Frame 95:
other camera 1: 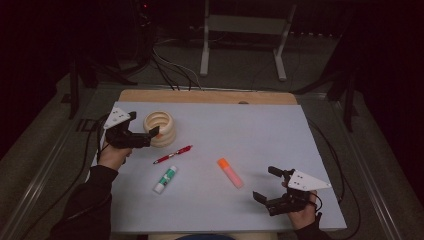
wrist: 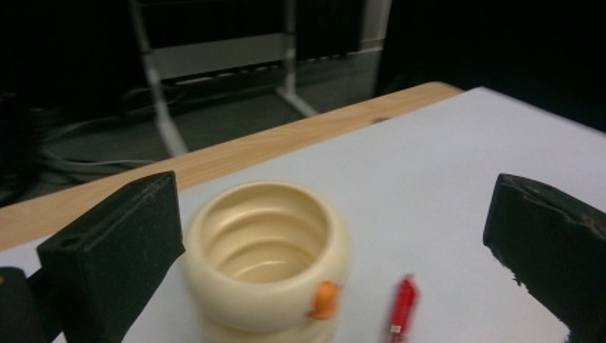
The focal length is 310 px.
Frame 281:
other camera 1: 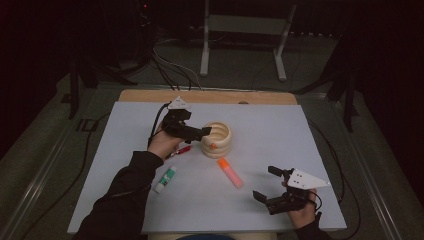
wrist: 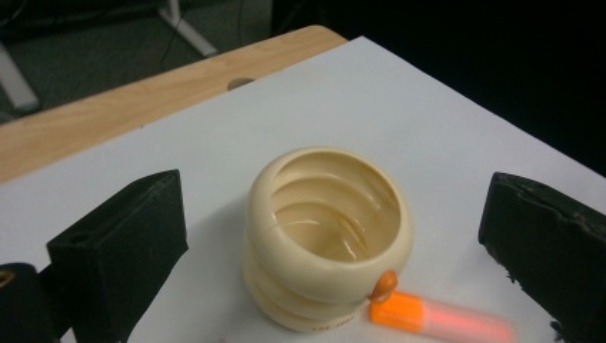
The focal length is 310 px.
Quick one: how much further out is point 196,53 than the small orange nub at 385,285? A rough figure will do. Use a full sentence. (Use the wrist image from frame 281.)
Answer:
The distance from the camera to point 196,53 minus the distance to the small orange nub at 385,285 comes out to 132 cm.
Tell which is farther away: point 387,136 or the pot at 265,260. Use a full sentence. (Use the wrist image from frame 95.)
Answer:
Given point 387,136 and the pot at 265,260, the farther one from the lens is point 387,136.
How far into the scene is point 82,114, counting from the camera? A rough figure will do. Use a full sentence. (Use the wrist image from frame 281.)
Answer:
The range from the camera to point 82,114 is 34 cm.
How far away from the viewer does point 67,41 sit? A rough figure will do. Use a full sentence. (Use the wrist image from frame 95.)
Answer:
The distance from the camera to point 67,41 comes out to 135 cm.
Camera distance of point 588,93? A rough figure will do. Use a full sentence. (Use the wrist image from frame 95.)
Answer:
Relative to the camera, point 588,93 sits at a depth of 88 cm.
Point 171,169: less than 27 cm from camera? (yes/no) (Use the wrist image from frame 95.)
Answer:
no
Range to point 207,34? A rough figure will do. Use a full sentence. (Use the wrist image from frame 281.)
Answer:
Point 207,34 lies at roughly 160 cm from the camera.
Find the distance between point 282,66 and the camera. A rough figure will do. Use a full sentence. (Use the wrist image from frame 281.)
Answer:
The camera depth at point 282,66 is 48 cm.
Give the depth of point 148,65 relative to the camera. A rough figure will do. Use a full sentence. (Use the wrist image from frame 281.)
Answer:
The camera depth at point 148,65 is 137 cm.
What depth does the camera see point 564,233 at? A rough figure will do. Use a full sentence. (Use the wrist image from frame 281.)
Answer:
Point 564,233 lies at roughly 6 cm from the camera.
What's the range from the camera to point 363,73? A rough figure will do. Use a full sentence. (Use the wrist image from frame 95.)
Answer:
The estimated depth of point 363,73 from the camera is 233 cm.
